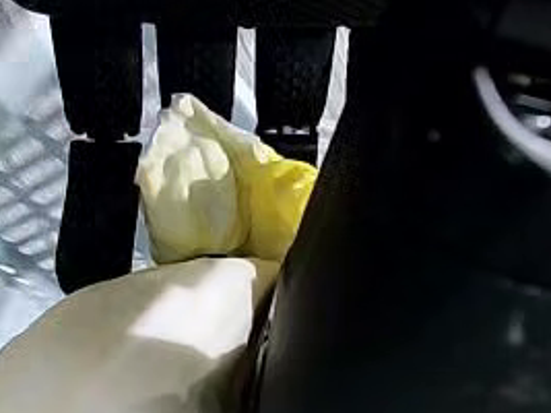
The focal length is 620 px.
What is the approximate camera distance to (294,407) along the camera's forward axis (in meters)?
0.073

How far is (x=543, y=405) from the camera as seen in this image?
0.201 ft

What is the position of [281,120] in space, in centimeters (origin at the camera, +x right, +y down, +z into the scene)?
(0.2, -1.9, 13.7)

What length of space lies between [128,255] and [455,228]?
0.092m

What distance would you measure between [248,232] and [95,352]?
0.146 feet

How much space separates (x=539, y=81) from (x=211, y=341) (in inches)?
2.24

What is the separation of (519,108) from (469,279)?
0.015 metres

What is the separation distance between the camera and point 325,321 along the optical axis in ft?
0.215

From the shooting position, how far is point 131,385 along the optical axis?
0.084 metres

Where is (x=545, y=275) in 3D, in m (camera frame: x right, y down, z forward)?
(0.022, 0.006, 0.052)

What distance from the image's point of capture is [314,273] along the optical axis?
2.63 inches

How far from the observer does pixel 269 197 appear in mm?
121

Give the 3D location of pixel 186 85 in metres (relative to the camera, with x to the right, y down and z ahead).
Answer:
(-0.019, -0.027, 0.136)

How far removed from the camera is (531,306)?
54mm

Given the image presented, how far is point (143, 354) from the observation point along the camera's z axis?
3.40 inches

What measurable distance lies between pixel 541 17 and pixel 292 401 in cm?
4.8

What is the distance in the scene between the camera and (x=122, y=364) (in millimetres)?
85
